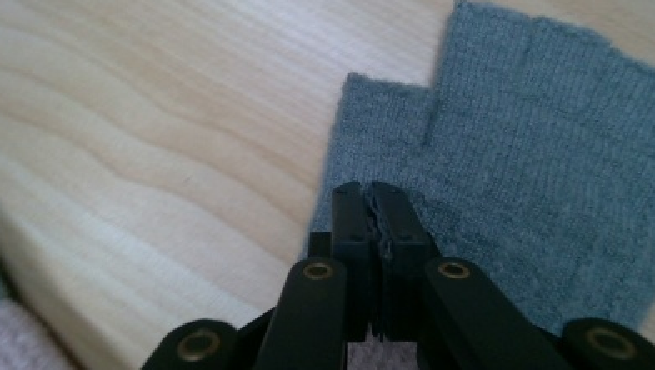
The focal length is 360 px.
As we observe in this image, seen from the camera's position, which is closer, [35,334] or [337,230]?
[337,230]

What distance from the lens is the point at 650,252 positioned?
10.7cm

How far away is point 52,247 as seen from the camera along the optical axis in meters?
0.125

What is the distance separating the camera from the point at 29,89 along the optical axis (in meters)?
0.134

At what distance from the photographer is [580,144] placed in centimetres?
9.3

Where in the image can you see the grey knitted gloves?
[564, 204]

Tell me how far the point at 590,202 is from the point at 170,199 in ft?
0.410

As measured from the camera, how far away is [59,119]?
0.431 ft

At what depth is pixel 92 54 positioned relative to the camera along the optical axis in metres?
0.134

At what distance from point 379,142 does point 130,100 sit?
9.1 centimetres

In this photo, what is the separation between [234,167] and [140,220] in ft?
0.120

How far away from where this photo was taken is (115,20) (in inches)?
5.31

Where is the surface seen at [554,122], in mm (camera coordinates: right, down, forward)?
(60, -17, 95)

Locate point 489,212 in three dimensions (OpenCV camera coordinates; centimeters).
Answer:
(4.3, 0.7, 9.5)

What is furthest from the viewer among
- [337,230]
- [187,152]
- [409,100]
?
[187,152]

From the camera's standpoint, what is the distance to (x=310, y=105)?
124mm

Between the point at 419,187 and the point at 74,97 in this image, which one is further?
the point at 74,97

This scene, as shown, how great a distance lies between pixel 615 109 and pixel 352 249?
0.080m
